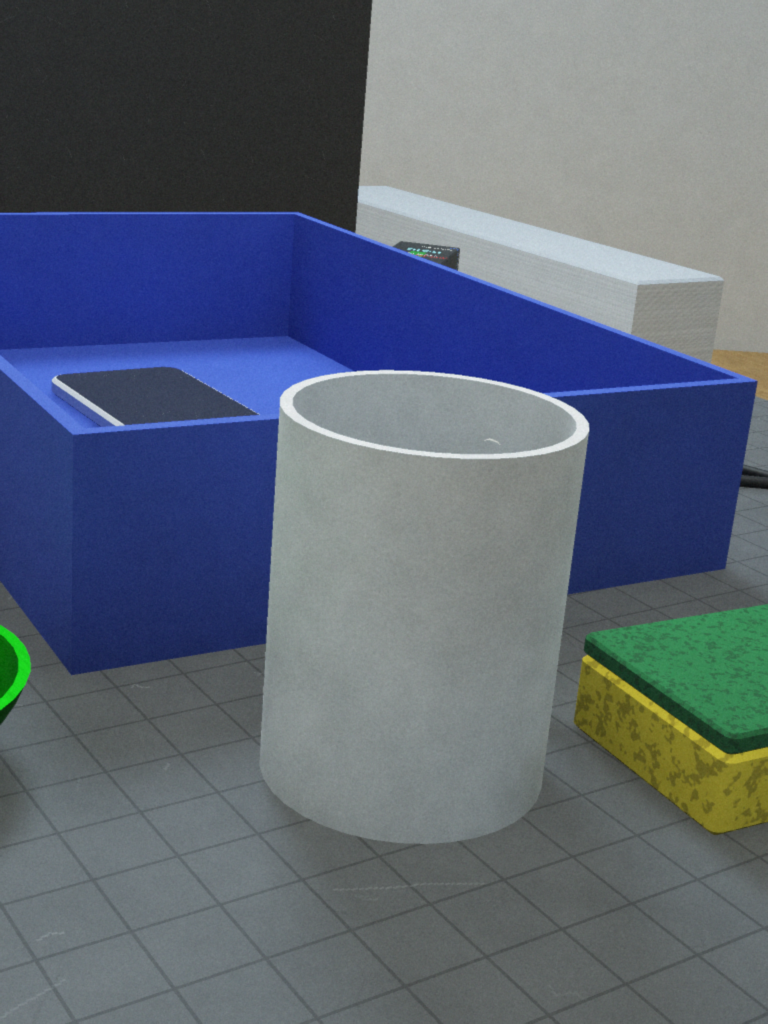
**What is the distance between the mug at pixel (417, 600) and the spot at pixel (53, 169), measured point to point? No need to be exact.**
roughly 30 inches

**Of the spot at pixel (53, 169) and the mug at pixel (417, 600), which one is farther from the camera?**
the spot at pixel (53, 169)

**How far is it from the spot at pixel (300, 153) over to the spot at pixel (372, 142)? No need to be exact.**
roughly 114 inches

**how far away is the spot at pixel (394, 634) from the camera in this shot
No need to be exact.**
roughly 13 inches

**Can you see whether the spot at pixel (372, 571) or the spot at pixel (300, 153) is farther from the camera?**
the spot at pixel (300, 153)

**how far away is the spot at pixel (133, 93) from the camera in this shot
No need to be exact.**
roughly 40 inches

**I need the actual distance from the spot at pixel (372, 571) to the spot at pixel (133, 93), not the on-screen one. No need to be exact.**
roughly 31 inches

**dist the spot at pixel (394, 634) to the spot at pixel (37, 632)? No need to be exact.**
roughly 6 inches

